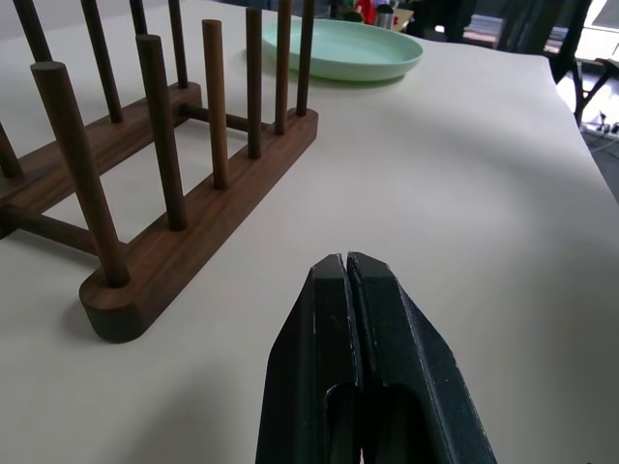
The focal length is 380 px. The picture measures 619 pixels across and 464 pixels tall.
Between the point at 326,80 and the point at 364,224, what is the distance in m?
0.241

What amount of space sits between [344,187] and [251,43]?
102mm

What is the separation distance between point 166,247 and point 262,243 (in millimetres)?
51

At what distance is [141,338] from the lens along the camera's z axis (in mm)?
151

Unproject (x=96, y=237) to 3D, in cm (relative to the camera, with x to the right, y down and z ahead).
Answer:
(-7.5, 0.2, 13.4)

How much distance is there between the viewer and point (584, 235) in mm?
231

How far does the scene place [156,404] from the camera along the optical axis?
13.1cm

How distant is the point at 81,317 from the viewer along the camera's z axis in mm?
157

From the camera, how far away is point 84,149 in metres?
0.115

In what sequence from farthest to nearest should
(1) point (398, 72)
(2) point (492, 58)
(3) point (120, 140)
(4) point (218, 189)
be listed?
1. (2) point (492, 58)
2. (1) point (398, 72)
3. (3) point (120, 140)
4. (4) point (218, 189)

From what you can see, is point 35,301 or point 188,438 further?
point 35,301

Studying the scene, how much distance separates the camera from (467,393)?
2.38 inches

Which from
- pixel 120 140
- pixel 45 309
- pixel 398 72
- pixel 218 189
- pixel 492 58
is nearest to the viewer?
pixel 45 309

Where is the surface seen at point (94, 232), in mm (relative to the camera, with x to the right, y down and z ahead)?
(-75, 0, 133)

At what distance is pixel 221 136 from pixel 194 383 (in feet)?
0.366

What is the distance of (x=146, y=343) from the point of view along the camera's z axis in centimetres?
15.0

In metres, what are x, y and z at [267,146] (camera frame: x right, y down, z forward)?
(-0.026, -0.054, 0.243)

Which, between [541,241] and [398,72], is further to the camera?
[398,72]

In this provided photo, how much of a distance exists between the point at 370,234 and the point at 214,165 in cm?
9.2

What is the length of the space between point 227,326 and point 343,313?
3.96 inches

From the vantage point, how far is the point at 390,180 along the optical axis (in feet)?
0.853

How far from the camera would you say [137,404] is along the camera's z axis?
131 millimetres

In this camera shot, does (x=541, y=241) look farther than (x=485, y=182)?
No
